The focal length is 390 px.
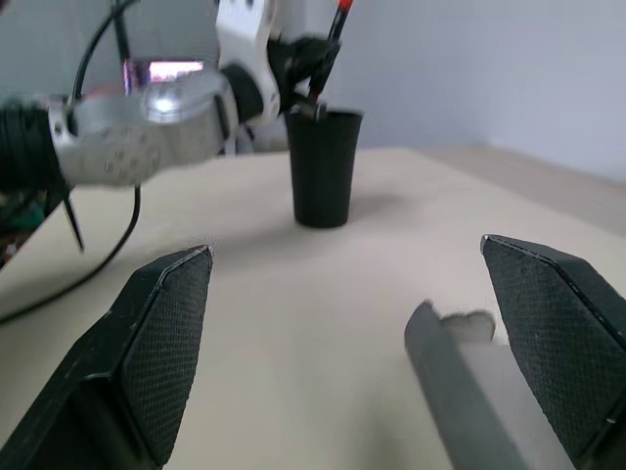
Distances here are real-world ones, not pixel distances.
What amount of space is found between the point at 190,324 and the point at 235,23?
27.3cm

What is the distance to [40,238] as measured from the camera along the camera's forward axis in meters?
0.386

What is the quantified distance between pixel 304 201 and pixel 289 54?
5.55 inches

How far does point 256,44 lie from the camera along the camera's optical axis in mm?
288

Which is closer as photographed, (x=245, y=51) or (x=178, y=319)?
(x=178, y=319)

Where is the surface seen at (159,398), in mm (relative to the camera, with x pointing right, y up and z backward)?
(-26, -29, -67)

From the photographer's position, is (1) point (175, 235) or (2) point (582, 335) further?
(1) point (175, 235)

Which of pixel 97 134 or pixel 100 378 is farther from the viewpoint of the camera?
pixel 97 134

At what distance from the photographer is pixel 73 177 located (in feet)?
0.870

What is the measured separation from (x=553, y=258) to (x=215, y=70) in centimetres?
28.4

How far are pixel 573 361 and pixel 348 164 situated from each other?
0.340 metres

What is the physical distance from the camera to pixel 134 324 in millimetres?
62

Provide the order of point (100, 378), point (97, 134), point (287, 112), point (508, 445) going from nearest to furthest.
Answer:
point (100, 378), point (508, 445), point (97, 134), point (287, 112)

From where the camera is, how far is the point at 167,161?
28.8cm

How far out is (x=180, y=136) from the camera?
0.279m

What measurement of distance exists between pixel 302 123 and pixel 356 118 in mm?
56

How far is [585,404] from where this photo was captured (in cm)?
6.4

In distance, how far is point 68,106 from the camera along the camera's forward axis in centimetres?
26.2

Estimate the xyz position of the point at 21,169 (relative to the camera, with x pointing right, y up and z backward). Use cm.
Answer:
(-18.8, 4.1, -24.8)

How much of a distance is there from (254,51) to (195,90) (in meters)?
0.055

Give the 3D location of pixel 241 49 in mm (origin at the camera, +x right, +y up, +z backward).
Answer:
(-52, 142, -296)

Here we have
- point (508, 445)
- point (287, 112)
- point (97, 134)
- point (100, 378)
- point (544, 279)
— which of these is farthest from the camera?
point (287, 112)

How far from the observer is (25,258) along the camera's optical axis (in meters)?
0.348
